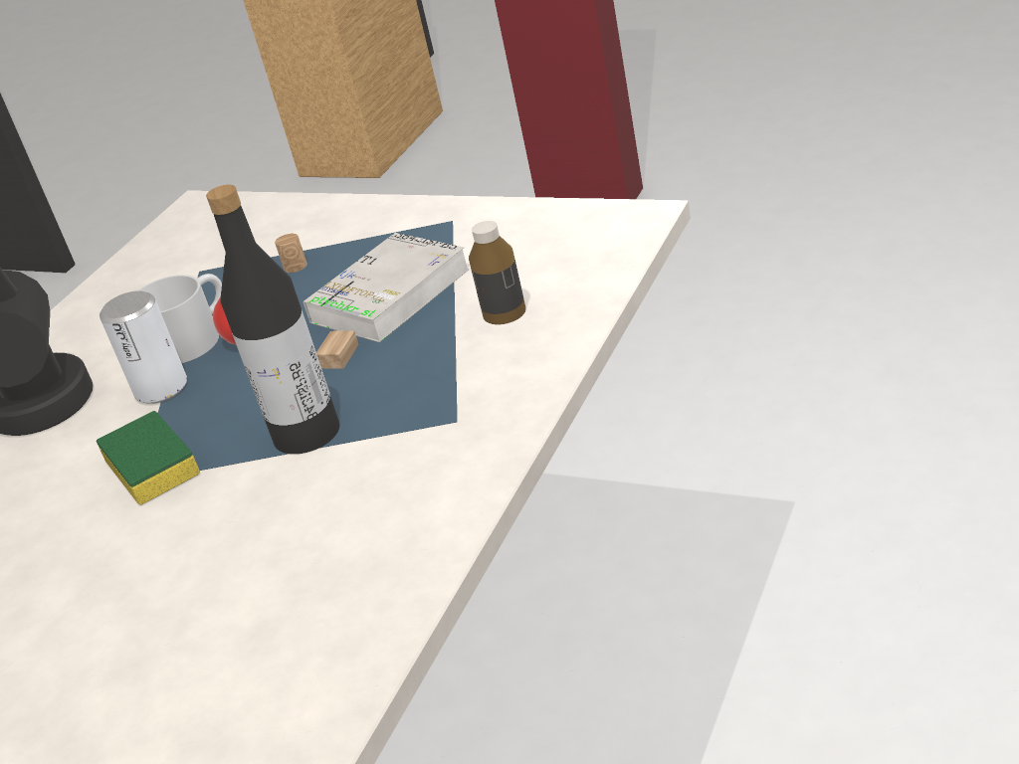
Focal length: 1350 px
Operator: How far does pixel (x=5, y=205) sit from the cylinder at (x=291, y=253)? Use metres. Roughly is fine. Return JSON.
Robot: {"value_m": 2.4}
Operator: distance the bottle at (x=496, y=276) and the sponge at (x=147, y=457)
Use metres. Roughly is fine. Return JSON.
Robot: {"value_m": 0.4}
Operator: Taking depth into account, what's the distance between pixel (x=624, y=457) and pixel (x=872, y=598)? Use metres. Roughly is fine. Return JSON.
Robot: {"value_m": 0.6}
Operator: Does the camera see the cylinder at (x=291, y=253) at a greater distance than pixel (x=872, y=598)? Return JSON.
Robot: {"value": false}
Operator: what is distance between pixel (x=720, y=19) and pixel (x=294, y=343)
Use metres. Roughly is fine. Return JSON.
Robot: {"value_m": 3.5}
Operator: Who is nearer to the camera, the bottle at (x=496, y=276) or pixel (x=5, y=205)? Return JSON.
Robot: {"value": "bottle at (x=496, y=276)"}
